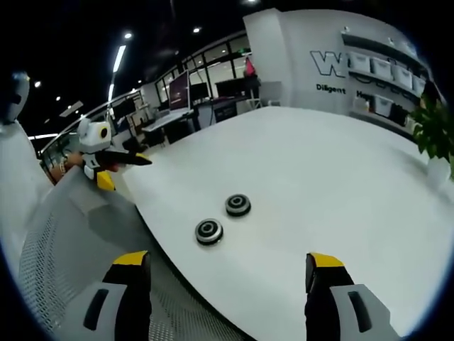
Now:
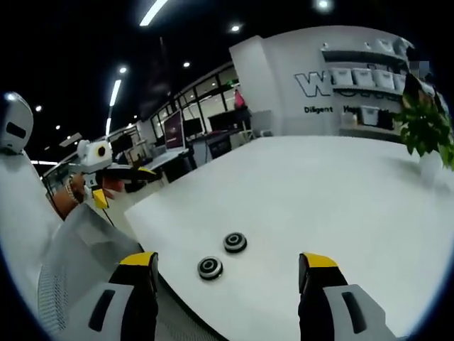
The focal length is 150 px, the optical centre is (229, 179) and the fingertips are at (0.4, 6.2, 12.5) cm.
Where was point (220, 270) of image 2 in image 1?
[220, 234]
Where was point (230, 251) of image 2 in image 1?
[233, 214]
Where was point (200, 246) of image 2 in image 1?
[200, 209]
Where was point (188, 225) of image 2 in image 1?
[188, 186]
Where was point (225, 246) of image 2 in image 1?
[227, 209]
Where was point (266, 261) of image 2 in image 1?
[270, 229]
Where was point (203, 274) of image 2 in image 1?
[201, 238]
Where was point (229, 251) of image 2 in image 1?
[231, 214]
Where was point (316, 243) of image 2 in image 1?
[320, 225]
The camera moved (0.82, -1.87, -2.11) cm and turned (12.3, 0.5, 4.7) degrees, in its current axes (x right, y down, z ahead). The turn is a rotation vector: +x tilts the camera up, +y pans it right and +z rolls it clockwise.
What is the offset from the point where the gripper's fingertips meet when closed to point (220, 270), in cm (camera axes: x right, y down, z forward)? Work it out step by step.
Same point in image 1: (220, 234)
Lens distortion: too large to triangulate
Depth by eye ≈ 21.4 cm
Right of the camera ≈ -1.4 cm
Down from the camera ≈ 14.8 cm
From the fingertips = (right, down, depth) - fingertips = (-1.4, 14.8, 21.4) - (0.4, 6.2, 12.5) = (-1.8, 8.6, 8.9) cm
If I closed now, would that point be between the fingertips? no
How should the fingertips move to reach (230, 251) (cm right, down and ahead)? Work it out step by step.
Same point in image 1: (233, 214)
Lens distortion: small
Without the rotation = (233, 214) rotated by (-12.3, -0.5, -4.7) degrees = (236, 250)
Disparity in x = 236 - 230 = 6 px, too small to triangulate
Depth by eye ≈ 25.3 cm
Right of the camera ≈ 0.3 cm
Down from the camera ≈ 13.0 cm
From the fingertips = (right, down, depth) - fingertips = (0.3, 13.0, 25.3) - (0.4, 6.2, 12.5) = (-0.1, 6.8, 12.8) cm
If I closed now, would that point be between the fingertips? no
